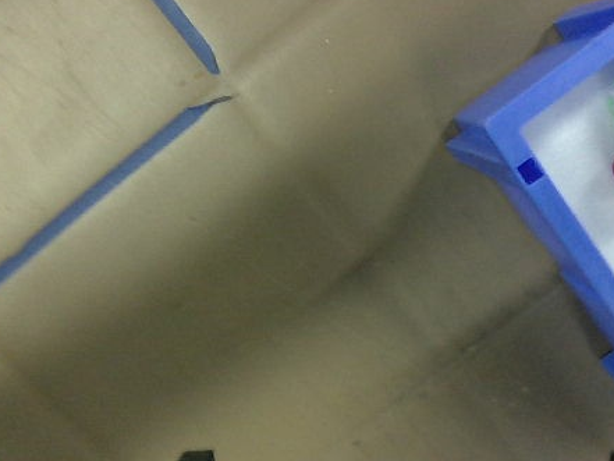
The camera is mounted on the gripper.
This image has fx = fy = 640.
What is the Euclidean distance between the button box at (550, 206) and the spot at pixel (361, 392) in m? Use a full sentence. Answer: The segment joining the button box at (550, 206) and the spot at pixel (361, 392) has a length of 0.212 m.
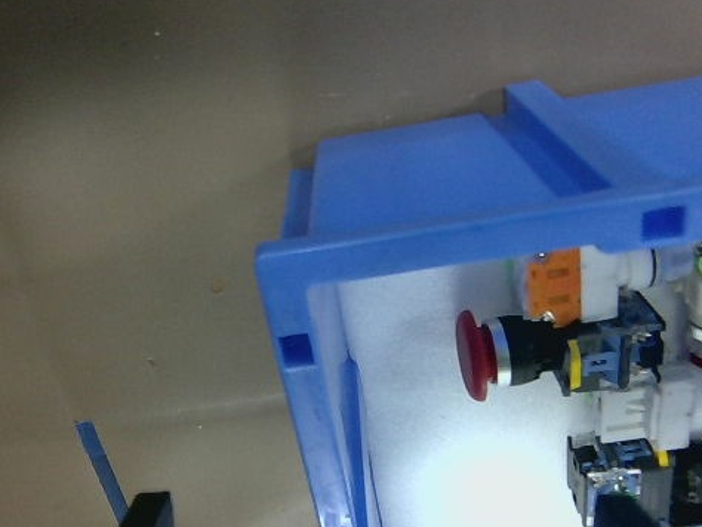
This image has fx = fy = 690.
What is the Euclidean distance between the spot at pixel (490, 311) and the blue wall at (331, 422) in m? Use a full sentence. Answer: The segment joining the spot at pixel (490, 311) and the blue wall at (331, 422) has a length of 0.132 m.
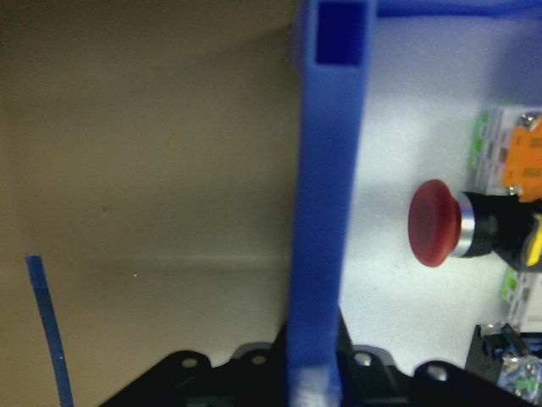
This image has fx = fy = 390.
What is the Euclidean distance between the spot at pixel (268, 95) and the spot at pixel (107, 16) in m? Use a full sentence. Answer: The segment joining the spot at pixel (268, 95) and the spot at pixel (107, 16) has a length of 0.085 m.
